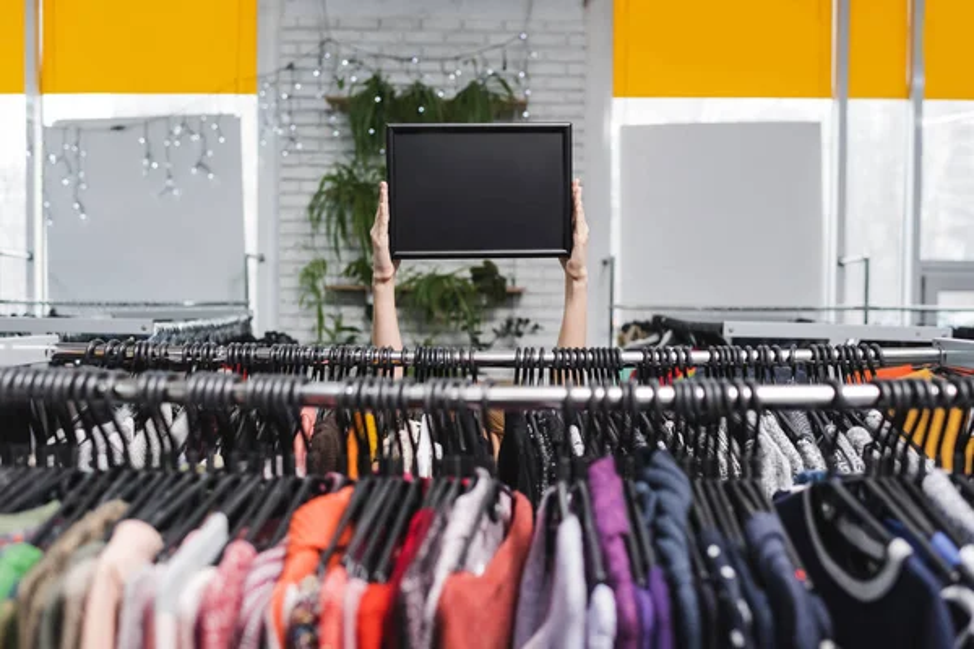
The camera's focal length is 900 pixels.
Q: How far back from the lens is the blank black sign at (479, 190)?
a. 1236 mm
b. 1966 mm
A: b.
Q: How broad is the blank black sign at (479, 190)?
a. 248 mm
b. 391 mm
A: b.
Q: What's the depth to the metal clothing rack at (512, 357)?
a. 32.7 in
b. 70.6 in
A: b.
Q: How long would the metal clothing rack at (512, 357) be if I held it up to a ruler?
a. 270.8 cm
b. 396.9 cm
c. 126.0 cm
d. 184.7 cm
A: d.
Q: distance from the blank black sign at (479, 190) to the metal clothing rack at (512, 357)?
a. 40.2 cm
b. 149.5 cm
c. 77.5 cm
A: a.
